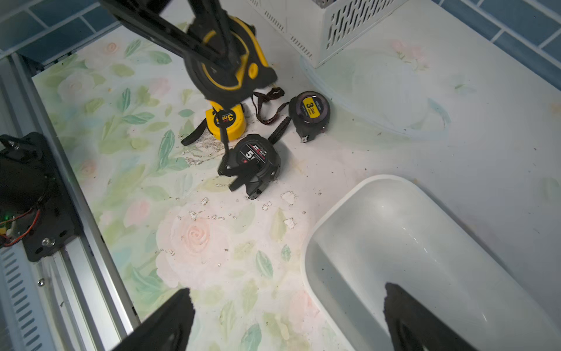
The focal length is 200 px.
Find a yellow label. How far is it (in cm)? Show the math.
Position in the image: (308, 101)
Edge pixels: (306, 98), (316, 117)
Span in the image = √((316 − 306)² + (117 − 98)²) = 21 px
Real span ≈ 3.2 cm
Distance from the camera = focal length × real span / span in the image = 200 × 3.2 / 21 = 30.5 cm
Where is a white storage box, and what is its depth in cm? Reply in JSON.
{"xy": [318, 29], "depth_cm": 29.9}
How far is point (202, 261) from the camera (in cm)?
27.4
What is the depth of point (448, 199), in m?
0.285
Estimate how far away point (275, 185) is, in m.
0.300
